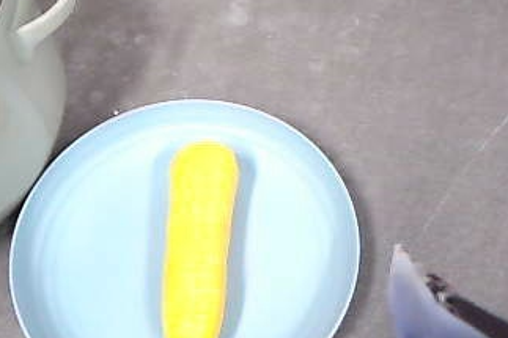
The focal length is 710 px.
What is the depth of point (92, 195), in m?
0.45
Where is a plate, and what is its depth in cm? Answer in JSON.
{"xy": [90, 230], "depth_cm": 43.9}
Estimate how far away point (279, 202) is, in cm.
42.9
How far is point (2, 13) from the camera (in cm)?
38.2
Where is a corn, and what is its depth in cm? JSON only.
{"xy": [205, 170], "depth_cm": 41.0}
